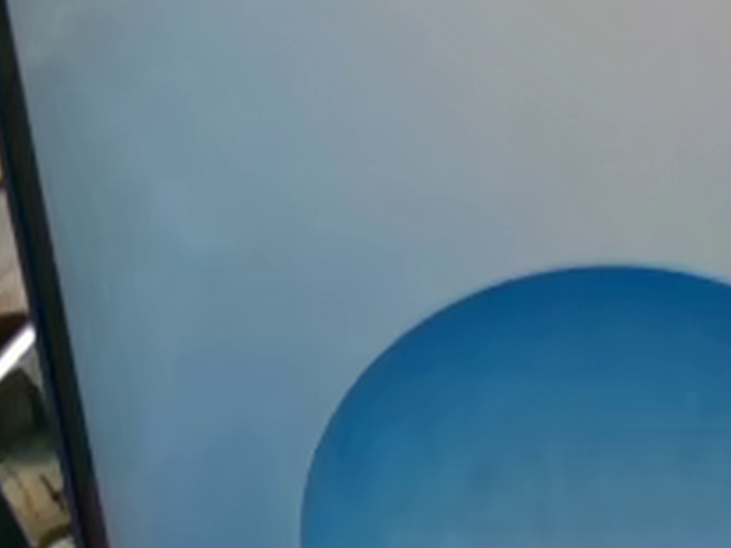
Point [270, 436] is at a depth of 77 millimetres.
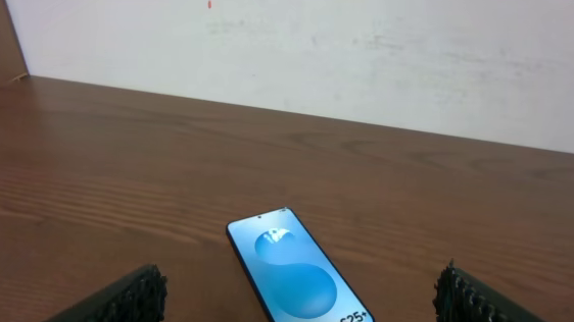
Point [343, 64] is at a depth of 559 millimetres.
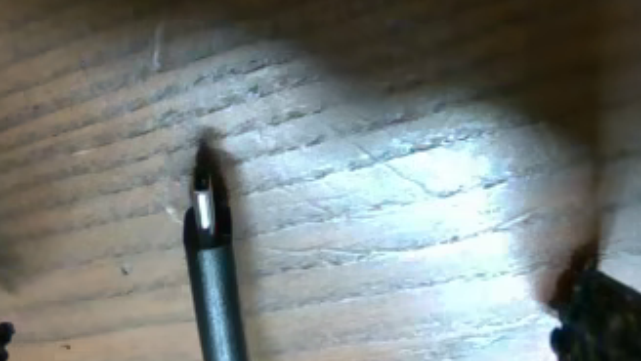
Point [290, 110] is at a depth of 78 millimetres.
